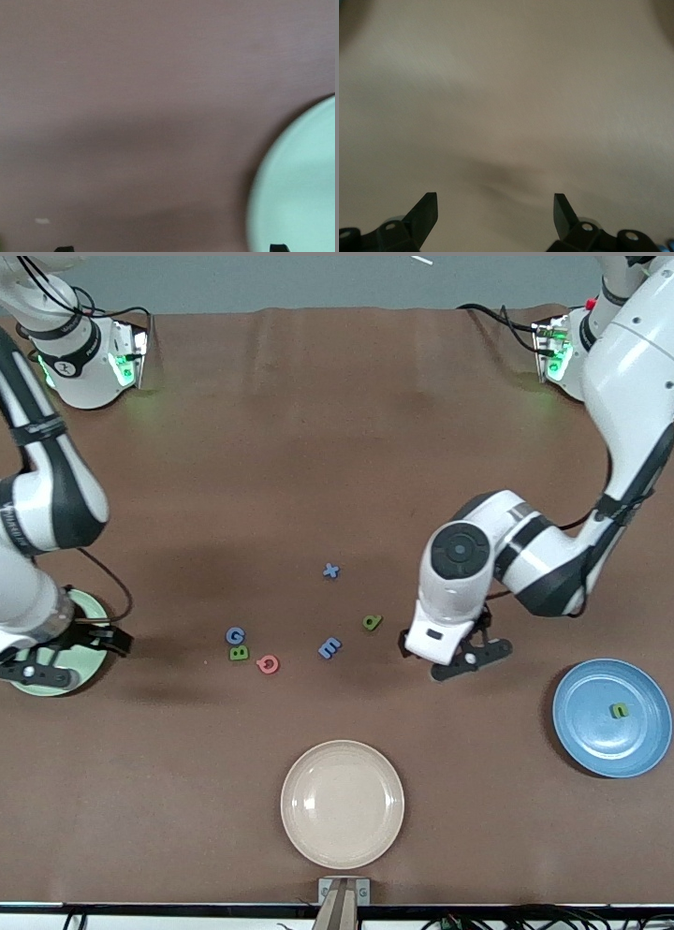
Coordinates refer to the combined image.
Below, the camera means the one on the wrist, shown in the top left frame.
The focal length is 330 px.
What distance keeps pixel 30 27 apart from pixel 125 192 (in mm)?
149

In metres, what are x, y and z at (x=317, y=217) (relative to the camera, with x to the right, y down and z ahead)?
(0.117, 0.071, 0.246)

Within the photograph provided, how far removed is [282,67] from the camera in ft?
0.800

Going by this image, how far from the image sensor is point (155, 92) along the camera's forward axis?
0.258 metres

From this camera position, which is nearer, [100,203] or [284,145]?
[284,145]

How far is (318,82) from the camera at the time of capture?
241 millimetres

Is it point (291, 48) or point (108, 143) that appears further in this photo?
point (108, 143)

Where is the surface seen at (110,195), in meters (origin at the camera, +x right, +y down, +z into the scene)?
(-0.045, 0.056, 0.270)

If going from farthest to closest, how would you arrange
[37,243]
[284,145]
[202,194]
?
1. [37,243]
2. [202,194]
3. [284,145]

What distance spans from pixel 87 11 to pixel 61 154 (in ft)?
0.373

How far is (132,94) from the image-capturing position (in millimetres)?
260

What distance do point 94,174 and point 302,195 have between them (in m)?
0.165

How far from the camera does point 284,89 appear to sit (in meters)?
0.245

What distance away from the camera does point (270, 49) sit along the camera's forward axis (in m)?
0.244

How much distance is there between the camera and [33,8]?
0.863 ft

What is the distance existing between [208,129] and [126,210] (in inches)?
3.67

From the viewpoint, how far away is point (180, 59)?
0.253 m
